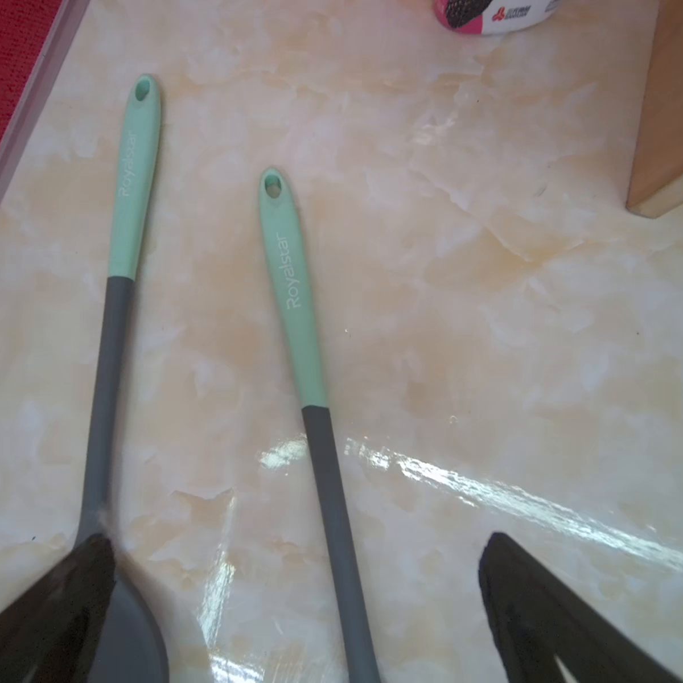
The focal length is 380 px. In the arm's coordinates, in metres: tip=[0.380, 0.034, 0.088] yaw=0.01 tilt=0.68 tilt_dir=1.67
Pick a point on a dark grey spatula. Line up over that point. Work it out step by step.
Dark grey spatula: at (301, 308)
Where the gripper would land: (313, 494)
Gap right in the picture ~ -0.003 m
Gap up in the picture ~ 0.077 m
Picture right, in the arm's axes = (cos(yaw), sin(yaw)) = (cos(0.01), sin(0.01)) = (1.000, 0.010)
Picture up, in the arm's axes = (-sin(yaw), cos(yaw)) = (-0.010, 1.000)
Move = gap right * picture right + gap up * picture up = -0.003 * (1.000, 0.010) + 0.077 * (-0.010, 1.000) = (-0.004, 0.077) m
New position = tip + move = (0.380, 0.034) + (-0.004, 0.077) = (0.376, 0.111) m
Length of the move = sqrt((-0.004)**2 + 0.077**2) = 0.077 m
Already lined up (within 0.02 m)? 0.077 >= 0.02, so no
